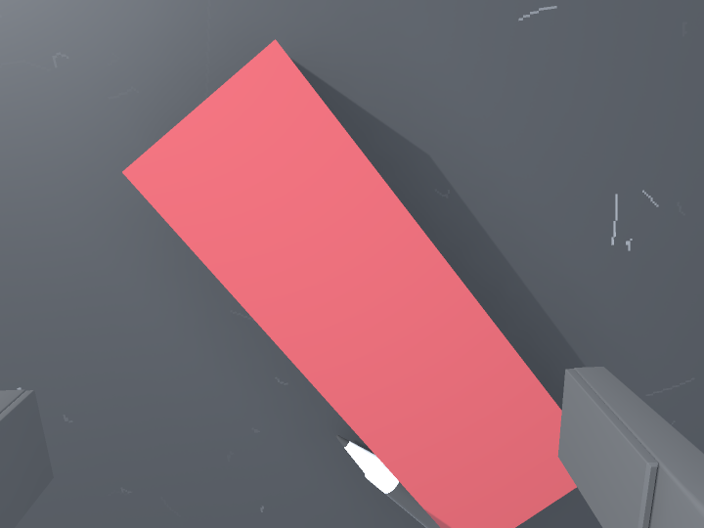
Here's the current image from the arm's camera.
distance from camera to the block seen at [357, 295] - 159 millimeters
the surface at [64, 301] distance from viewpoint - 189 millimeters
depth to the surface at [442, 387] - 167 millimeters
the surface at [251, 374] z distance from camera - 198 millimeters
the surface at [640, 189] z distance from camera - 185 millimeters
